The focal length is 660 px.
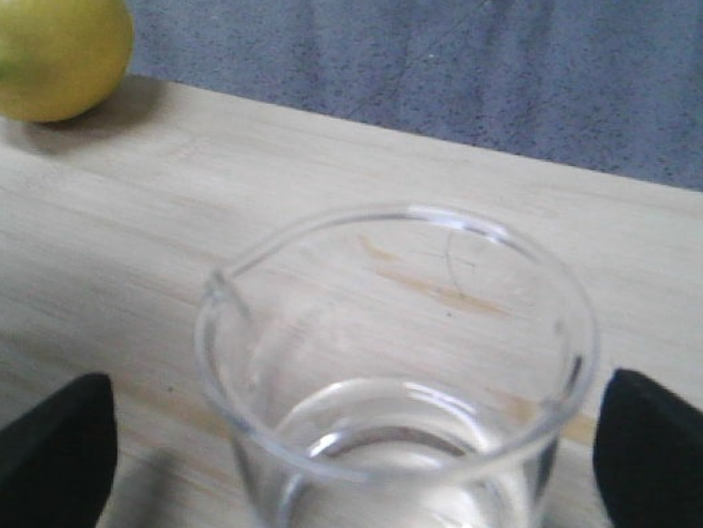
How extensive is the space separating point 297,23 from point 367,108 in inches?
5.58

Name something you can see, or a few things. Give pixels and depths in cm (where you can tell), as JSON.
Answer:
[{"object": "beaker", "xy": [398, 388]}, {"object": "lemon", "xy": [33, 30], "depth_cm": 23.2}]

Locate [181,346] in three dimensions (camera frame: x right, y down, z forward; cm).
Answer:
(-4.2, 2.0, 16.5)

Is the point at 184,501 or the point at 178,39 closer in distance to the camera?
the point at 184,501

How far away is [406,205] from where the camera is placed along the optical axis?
21.2cm

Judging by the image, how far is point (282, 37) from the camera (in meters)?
0.403

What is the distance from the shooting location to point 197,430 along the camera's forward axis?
0.143 m

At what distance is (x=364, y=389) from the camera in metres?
0.151

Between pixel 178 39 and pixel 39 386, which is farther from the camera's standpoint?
pixel 178 39

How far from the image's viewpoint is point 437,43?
0.388 metres

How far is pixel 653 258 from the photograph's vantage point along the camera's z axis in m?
0.184

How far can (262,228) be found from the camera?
0.205m

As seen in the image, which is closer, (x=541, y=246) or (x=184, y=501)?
(x=184, y=501)

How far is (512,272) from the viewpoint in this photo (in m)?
0.182

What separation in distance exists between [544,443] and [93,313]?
0.382ft

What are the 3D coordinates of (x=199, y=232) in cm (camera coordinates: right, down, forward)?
(-4.7, -1.0, 20.5)

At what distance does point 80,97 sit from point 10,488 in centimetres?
21.0
